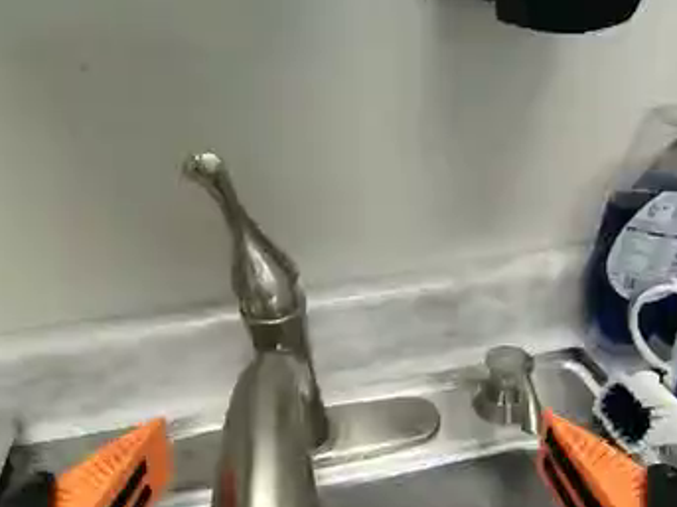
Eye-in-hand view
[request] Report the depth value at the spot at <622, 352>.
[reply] 44.7 centimeters.
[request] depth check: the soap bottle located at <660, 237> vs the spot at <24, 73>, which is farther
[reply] The soap bottle located at <660, 237>.
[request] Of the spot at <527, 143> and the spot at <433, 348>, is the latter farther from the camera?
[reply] Yes.
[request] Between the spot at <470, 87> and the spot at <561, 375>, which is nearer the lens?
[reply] The spot at <470, 87>.
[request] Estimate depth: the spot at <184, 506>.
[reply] 36.8 centimeters.
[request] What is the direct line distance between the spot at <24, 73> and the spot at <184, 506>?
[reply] 33.8 centimeters.
